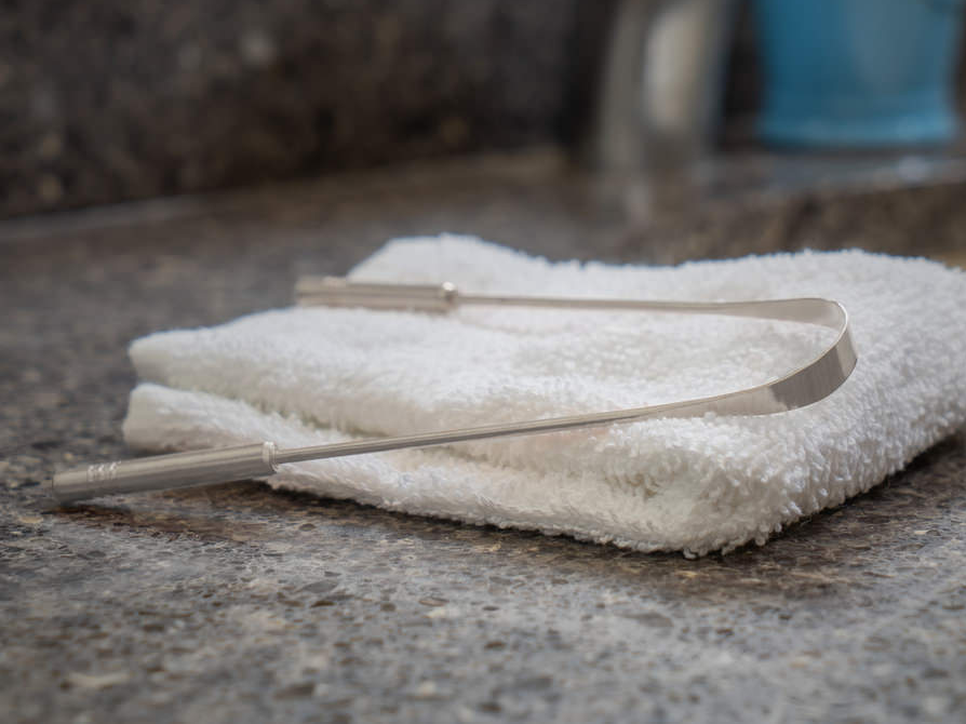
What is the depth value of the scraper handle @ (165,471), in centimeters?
26.3 cm
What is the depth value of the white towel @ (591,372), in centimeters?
28.1 cm
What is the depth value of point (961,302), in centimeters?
29.3 cm
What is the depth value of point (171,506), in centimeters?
27.8 cm
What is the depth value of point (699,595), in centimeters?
24.3 cm
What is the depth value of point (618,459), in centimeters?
25.0 cm
